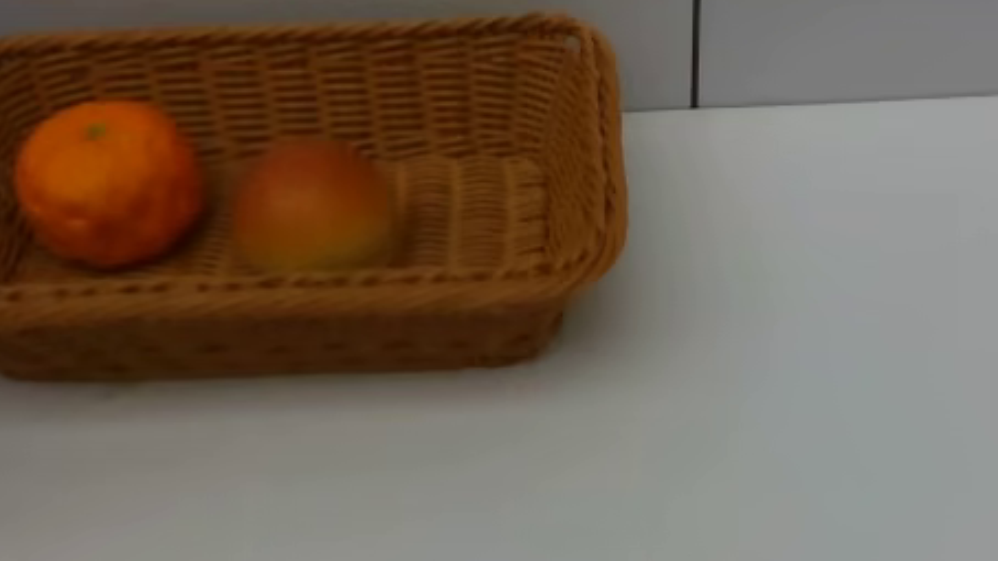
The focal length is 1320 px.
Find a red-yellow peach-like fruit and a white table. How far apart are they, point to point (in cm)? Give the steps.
Red-yellow peach-like fruit: at (315, 203), depth ≈ 51.1 cm
White table: at (840, 480), depth ≈ 47.9 cm
Gap in the image plane ≈ 22.3 cm
Depth gap = 51.1 - 47.9 = 3.2 cm
Distance = √(gap in the image plane² + depth gap²) = √(22.3² + 3.2²) = 22.5 cm
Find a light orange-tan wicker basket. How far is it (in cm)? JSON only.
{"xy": [271, 342], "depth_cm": 49.7}
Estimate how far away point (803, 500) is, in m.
0.473
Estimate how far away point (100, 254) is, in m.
0.533
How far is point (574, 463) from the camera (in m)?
0.490
